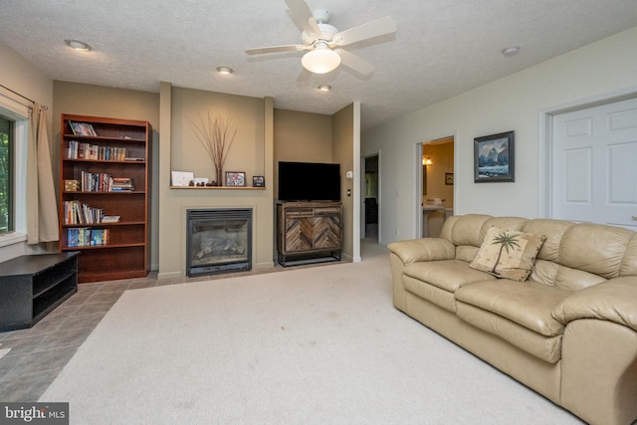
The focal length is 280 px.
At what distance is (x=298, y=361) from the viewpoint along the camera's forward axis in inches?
74.7

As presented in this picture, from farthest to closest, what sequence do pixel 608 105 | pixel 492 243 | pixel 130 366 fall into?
pixel 608 105 → pixel 492 243 → pixel 130 366

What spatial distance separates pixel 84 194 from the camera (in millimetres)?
3891

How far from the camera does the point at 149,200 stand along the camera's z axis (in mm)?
4125

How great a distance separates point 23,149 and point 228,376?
12.0 feet

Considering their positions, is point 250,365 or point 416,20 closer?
point 250,365

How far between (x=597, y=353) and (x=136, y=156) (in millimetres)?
5052

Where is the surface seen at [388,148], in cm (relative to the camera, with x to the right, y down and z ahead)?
(147, -134, 588)

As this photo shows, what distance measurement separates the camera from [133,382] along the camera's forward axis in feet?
5.51

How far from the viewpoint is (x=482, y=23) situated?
251 centimetres

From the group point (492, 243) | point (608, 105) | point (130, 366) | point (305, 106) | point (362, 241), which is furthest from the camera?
point (362, 241)

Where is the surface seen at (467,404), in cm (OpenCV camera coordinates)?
(80, 104, 151)

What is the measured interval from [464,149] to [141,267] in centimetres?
513

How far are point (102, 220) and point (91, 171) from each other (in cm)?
73

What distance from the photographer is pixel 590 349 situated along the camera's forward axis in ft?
4.27

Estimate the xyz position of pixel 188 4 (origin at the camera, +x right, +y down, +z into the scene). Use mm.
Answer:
(-1044, -1672, 2252)

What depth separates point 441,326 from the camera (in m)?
2.21

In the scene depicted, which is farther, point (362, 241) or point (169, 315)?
point (362, 241)

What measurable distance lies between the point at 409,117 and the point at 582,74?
2.59 meters

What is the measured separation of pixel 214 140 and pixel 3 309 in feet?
9.60

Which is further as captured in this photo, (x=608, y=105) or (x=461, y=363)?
(x=608, y=105)

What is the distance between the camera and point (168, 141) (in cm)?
385

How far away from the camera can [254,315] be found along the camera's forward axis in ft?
8.71
